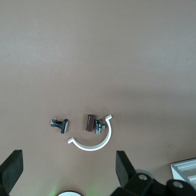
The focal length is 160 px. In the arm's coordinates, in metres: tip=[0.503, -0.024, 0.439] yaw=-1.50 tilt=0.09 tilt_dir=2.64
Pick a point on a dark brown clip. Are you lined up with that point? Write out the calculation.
Dark brown clip: at (90, 123)
Where the gripper would land: (81, 97)
Offset right in the picture ≈ 0.028 m
Offset up in the picture ≈ -0.093 m
Picture right, in the arm's axes = (cos(yaw), sin(yaw)) = (cos(-1.50), sin(-1.50)) = (0.071, -0.997)
Picture up, in the arm's axes = (-sin(yaw), cos(yaw)) = (0.997, 0.071)
Move = offset right * picture right + offset up * picture up = 0.028 * (0.071, -0.997) + (-0.093) * (0.997, 0.071) = (-0.091, -0.035) m
Goal = tip + move = (0.503, -0.024) + (-0.091, -0.035) = (0.412, -0.059) m
Length of the move = sqrt((-0.091)^2 + (-0.035)^2) = 0.097 m
Lined up (within 0.02 m)? 0.097 >= 0.02, so no
